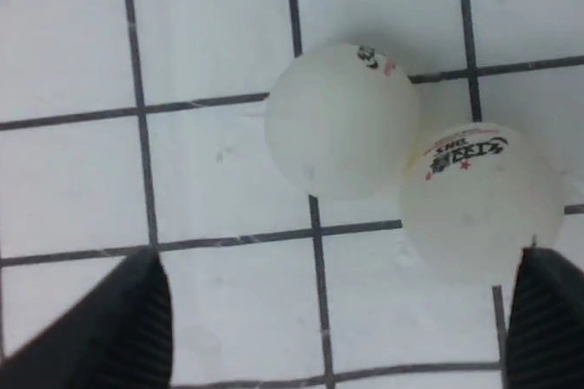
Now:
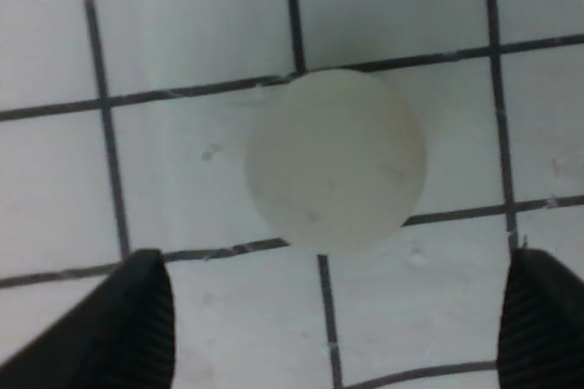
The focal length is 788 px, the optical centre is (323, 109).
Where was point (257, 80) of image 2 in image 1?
[264, 95]
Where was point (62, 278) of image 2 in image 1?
[102, 255]
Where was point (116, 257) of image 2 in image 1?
[145, 240]
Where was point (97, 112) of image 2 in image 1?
[135, 118]
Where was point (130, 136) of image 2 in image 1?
[160, 139]
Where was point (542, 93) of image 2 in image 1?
[515, 111]
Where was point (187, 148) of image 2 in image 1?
[205, 151]
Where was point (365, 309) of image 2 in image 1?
[354, 302]
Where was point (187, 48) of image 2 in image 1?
[208, 67]
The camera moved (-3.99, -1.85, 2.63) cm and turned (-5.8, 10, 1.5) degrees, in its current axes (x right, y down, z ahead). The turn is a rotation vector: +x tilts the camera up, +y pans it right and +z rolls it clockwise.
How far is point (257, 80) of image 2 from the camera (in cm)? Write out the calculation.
In image 1: (264, 95)
Lens distortion: small
Without the rotation = (264, 95) rotated by (5.8, -10, -1.5) degrees = (120, 16)
Disparity in x = 120 - 257 = -137 px
Pixels from centre = 120 - 323 = -203 px
Depth = (focal length × move right - pixels from centre × move ahead) / disparity = (788 × (-3.99) - (-203) × 2.63) / (-137) = (-3144.12 - (-533.89)) / (-137) = -2610.23 / (-137) = 19.1 cm
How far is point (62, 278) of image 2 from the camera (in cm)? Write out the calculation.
In image 1: (102, 255)
Lens distortion: small
Without the rotation = (102, 255) rotated by (5.8, -10, -1.5) degrees = (-48, 188)
Disparity in x = -48 - 62 = -110 px
Pixels from centre = -48 - 323 = -371 px
Depth = (focal length × move right - pixels from centre × move ahead) / disparity = (788 × (-3.99) - (-371) × 2.63) / (-110) = (-3144.12 - (-975.73)) / (-110) = -2168.39 / (-110) = 19.7 cm
